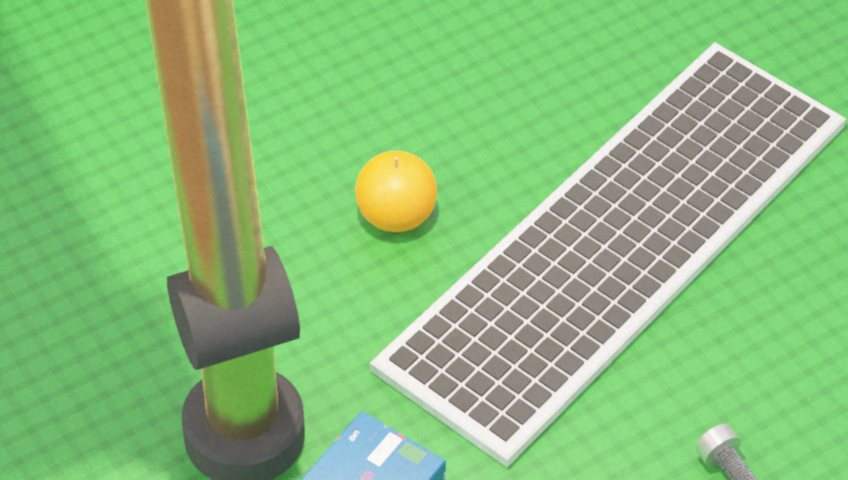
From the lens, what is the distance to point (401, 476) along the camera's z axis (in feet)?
4.388

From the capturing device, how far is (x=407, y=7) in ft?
6.150

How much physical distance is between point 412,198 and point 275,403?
218 millimetres

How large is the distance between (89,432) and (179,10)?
0.433m

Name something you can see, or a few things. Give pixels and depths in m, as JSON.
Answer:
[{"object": "keyboard", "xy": [605, 253], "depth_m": 1.686}]

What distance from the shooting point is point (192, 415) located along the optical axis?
1.565 meters

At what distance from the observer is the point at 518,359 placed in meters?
1.623

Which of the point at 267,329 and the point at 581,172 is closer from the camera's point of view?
the point at 267,329

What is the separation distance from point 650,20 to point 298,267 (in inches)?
15.51

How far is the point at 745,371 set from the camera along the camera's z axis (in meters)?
1.639

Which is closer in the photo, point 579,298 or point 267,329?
point 267,329

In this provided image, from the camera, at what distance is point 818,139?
1767 mm

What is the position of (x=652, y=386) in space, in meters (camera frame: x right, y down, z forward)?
(0.168, 0.108, 1.629)

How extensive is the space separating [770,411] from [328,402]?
32.3cm

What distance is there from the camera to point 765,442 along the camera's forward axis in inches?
62.95

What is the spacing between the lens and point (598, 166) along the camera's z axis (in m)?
1.742

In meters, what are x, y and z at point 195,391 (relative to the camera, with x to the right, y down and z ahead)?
(-0.163, 0.108, 1.578)

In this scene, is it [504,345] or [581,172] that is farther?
[581,172]
